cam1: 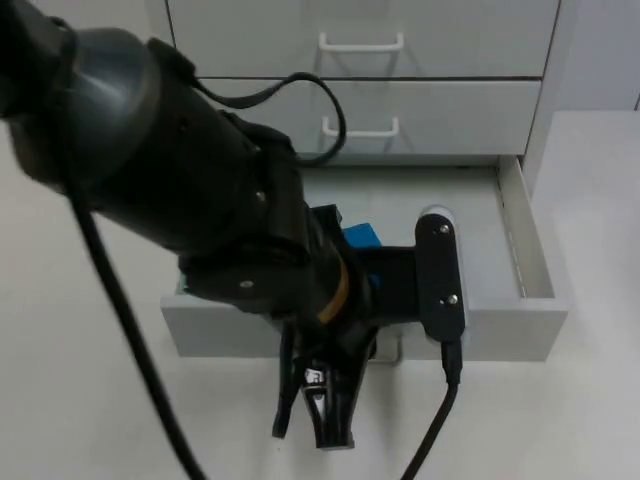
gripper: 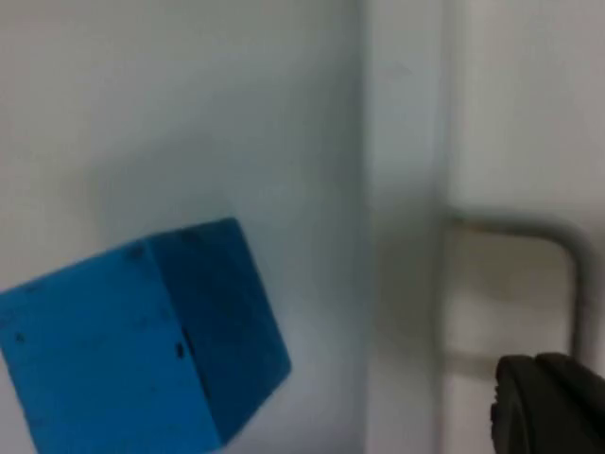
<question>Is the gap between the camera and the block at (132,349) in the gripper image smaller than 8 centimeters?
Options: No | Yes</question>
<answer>No</answer>
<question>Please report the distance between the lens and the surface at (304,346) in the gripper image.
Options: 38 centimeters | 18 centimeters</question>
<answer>18 centimeters</answer>
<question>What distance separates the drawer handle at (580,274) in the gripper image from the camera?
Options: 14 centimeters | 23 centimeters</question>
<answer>14 centimeters</answer>
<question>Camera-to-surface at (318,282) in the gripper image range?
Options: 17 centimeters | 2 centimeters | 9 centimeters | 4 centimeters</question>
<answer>17 centimeters</answer>
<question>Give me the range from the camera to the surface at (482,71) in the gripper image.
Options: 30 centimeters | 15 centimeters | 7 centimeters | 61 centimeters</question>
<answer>15 centimeters</answer>
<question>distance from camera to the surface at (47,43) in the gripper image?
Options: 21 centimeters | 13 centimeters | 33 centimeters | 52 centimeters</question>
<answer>21 centimeters</answer>
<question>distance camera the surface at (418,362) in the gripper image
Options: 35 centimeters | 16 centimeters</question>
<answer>16 centimeters</answer>
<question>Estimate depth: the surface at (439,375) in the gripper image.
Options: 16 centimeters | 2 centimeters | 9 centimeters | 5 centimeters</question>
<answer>16 centimeters</answer>
